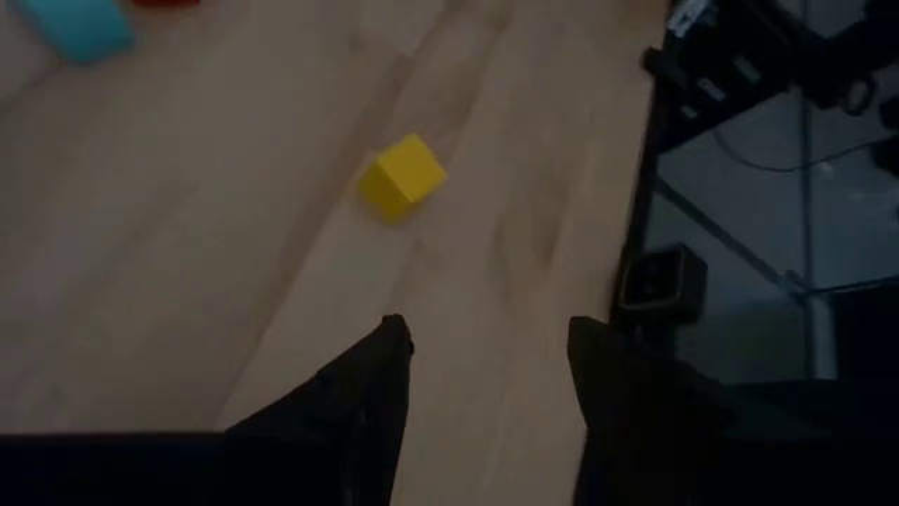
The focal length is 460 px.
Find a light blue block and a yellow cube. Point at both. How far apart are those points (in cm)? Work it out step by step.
Light blue block: pixel (82, 26), depth: about 20.0 cm
Yellow cube: pixel (403, 174), depth: about 23.6 cm
Offset in the image plane: about 15.1 cm
Depth offset = 23.6 - 20.0 = 3.6 cm
Straight-line distance = sqrt(offset in the image plane^2 + depth offset^2) = sqrt(15.1^2 + 3.6^2) = 15.5 cm
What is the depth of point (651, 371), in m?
0.07
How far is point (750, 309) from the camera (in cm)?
184.7
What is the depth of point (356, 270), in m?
0.24
